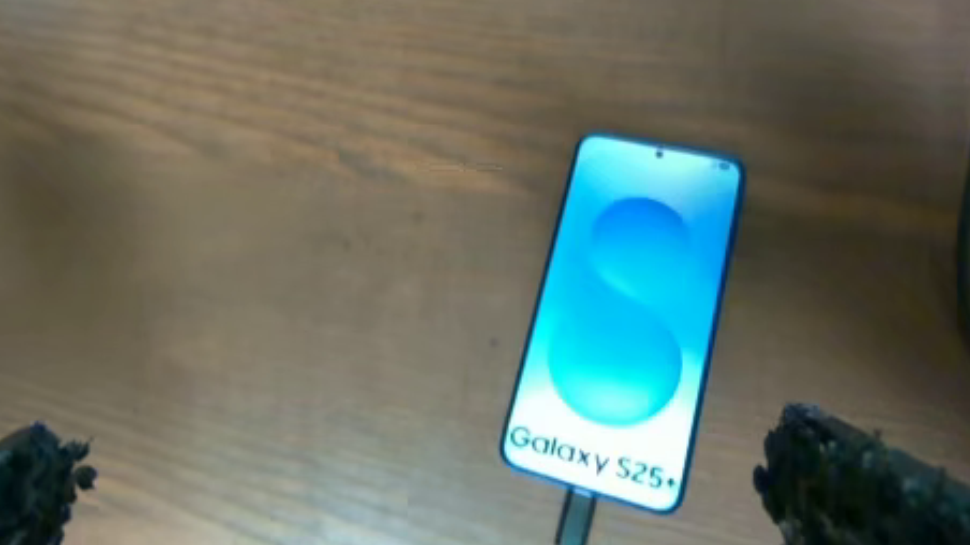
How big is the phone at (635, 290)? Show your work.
Actual size ≈ 15.6 cm
Edge pixels: (586, 490), (672, 146)
Apparent size = sqrt((672 - 586)^2 + (490 - 146)^2) = 355 px
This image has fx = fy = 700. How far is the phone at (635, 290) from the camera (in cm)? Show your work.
Depth = focal length * actual size / apparent size = 700 * 15.6 / 355 = 30.8 cm
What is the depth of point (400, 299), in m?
0.33
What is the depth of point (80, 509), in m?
0.33
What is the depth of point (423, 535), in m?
0.30
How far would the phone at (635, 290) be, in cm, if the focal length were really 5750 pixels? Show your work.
Depth = focal length * actual size / apparent size = 5750 * 15.6 / 355 = 252.7 cm
